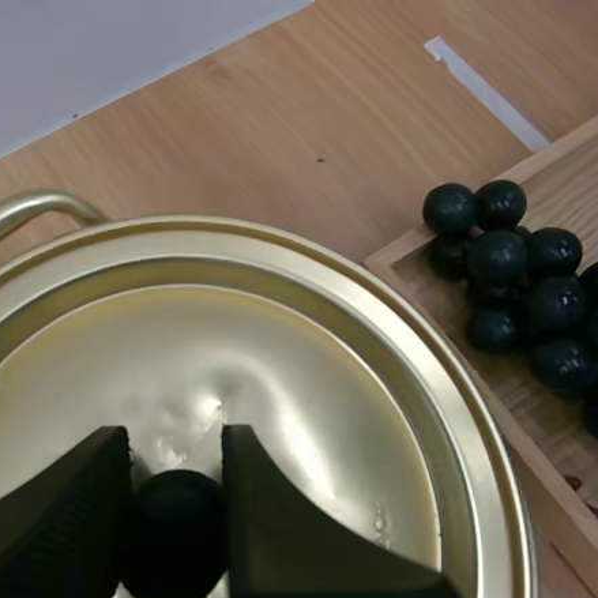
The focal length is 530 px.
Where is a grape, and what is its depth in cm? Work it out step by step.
Pixel: (541, 320)
Edges: (551, 276), (560, 333)
Span in the image = √((560 - 551)² + (333 - 276)²) = 58 px
Physical span ≈ 2.1 cm
Depth = focal length · physical span / span in the image = 530 · 2.1 / 58 = 19.2 cm
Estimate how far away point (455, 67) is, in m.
0.285
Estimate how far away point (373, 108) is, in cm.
27.5
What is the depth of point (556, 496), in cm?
18.8
